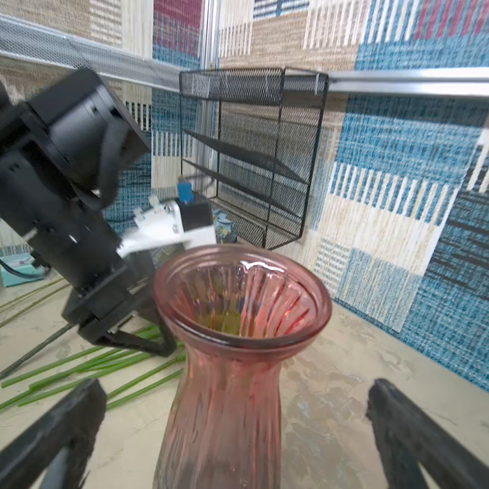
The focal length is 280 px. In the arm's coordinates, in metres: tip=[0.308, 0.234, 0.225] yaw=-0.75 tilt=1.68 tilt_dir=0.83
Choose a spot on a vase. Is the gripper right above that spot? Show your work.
Vase: at (242, 338)
Spot straight below the gripper: below the image
Gap right in the image ≈ 0.004 m
Gap up in the image ≈ 0.025 m
Image right, in the arm's axes = (cos(yaw), sin(yaw)) = (cos(-0.75), sin(-0.75)) = (0.732, -0.682)
Image up, in the arm's axes = (-sin(yaw), cos(yaw)) = (0.682, 0.732)
Move = gap right × image right + gap up × image up = 0.004 × (0.732, -0.682) + 0.025 × (0.682, 0.732) = (0.020, 0.016) m
Target = tip + move = (0.308, 0.234) + (0.020, 0.016) = (0.328, 0.250) m
Length of the move = √(0.020² + 0.016²) = 0.026 m
Lined up (within 0.02 m)? 0.026 ≥ 0.02, so no
